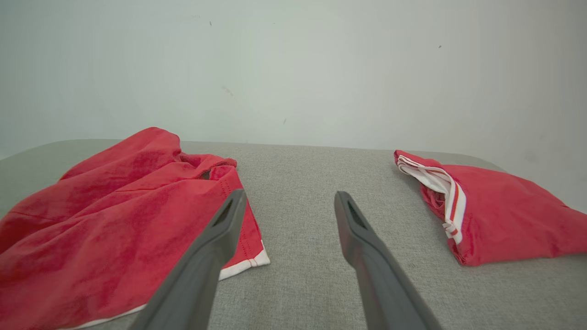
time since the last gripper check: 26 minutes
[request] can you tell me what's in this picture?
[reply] two red pieces of fabric with white trim lie on a grey surface in front of a pale wall, with dark gripper fingers in the foreground.
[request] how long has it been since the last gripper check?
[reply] it's been 26 minutes since the last gripper check.
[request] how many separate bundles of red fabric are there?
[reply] two of them
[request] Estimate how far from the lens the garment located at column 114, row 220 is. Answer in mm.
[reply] 190 millimeters.
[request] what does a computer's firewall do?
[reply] it filters network traffic to block connections that aren't allowed.
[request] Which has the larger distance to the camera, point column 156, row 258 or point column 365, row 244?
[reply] Point column 156, row 258.
